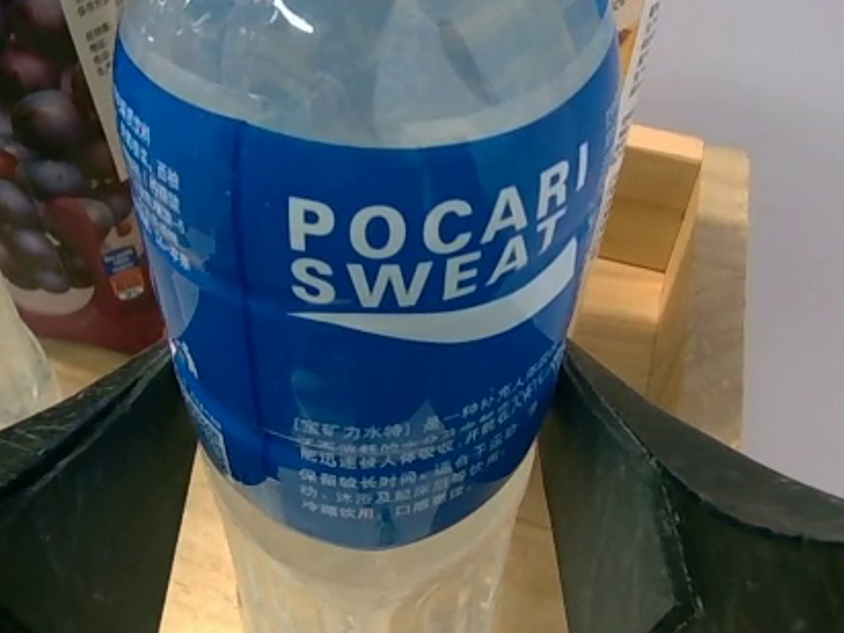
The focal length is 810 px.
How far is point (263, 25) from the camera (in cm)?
7.8
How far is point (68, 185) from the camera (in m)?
0.21
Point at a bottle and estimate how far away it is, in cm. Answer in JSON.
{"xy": [367, 70], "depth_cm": 7.6}
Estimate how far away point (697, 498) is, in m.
0.07
